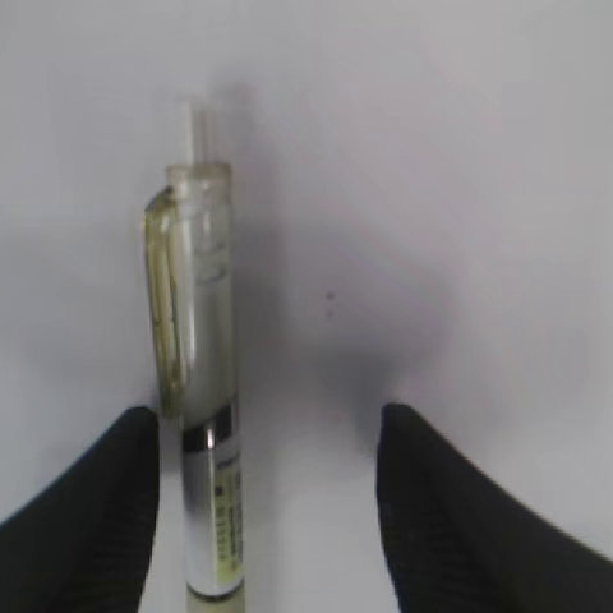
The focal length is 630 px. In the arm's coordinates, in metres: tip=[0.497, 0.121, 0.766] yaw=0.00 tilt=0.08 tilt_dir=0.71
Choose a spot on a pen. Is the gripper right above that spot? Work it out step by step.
Pen: pixel (196, 385)
Going straight down, the gripper lands at: (267, 437)
Gap right in the picture: about -0.013 m
Gap up in the picture: about 0.016 m
Picture right, in the arm's axes = (cos(yaw), sin(yaw)) = (cos(0.00), sin(0.00)) = (1.000, 0.000)
Picture up, in the arm's axes = (-sin(yaw), cos(yaw)) = (0.000, 1.000)
Move = gap right * picture right + gap up * picture up = -0.013 * (1.000, 0.000) + 0.016 * (0.000, 1.000) = (-0.013, 0.016) m
New position = tip + move = (0.497, 0.121) + (-0.013, 0.016) = (0.484, 0.137) m
Length of the move = sqrt((-0.013)^2 + 0.016^2) = 0.021 m
Lined up (within 0.02 m)? 0.021 >= 0.02, so no
